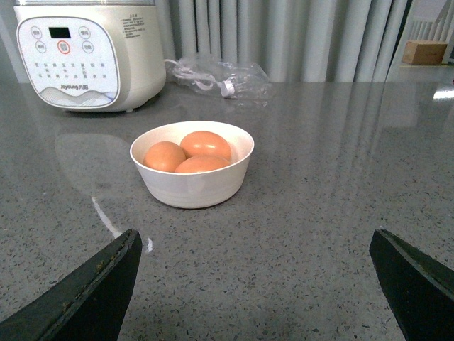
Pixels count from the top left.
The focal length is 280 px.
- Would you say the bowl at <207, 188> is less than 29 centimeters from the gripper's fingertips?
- yes
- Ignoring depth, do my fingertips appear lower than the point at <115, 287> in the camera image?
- no
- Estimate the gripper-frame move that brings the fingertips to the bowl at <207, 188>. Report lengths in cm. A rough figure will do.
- left 3 centimeters / down 6 centimeters / forward 12 centimeters
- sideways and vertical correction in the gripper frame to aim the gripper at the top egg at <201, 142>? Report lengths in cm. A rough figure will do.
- left 4 centimeters / down 5 centimeters
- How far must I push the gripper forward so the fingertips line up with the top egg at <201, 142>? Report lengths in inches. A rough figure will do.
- approx. 8 inches
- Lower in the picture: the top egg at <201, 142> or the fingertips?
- the fingertips
